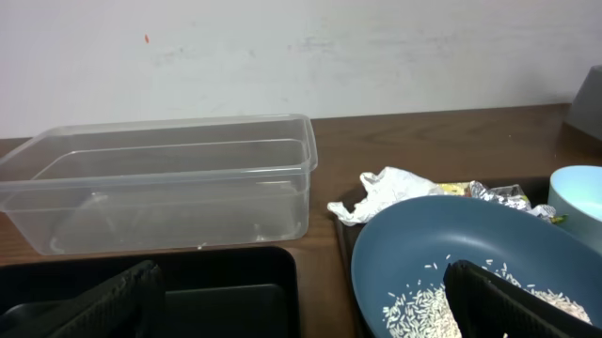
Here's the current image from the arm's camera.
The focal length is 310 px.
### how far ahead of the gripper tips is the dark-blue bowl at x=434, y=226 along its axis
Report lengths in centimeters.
18.3 centimeters

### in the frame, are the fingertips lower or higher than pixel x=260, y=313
Higher

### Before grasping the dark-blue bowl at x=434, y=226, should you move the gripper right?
Yes

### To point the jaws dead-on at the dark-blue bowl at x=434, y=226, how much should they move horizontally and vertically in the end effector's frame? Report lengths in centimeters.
13.3 centimeters to the right, 11.7 centimeters down

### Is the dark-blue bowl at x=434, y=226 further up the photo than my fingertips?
Yes

